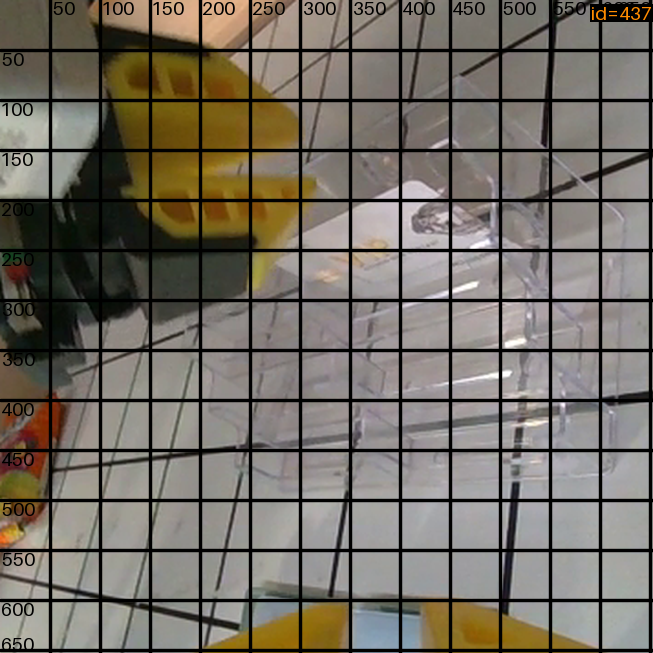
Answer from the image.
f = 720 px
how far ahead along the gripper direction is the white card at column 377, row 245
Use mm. About 191 millimetres
